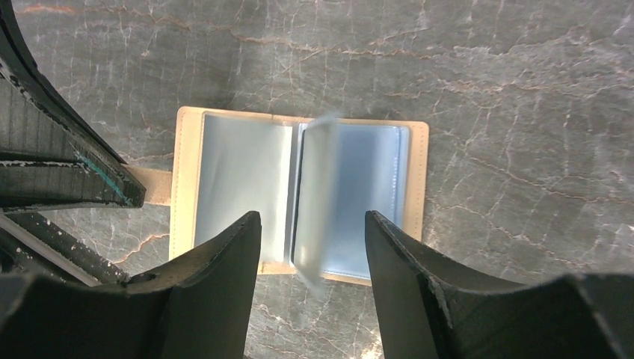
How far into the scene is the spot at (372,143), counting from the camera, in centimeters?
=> Approximately 19.4 centimeters
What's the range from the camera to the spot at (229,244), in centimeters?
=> Approximately 10.1 centimeters
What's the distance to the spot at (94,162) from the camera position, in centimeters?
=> Approximately 16.4 centimeters
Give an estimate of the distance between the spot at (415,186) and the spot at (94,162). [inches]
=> Approximately 7.0 inches
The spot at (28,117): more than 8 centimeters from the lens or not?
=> Yes
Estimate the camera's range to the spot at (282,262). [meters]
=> Approximately 0.214 meters
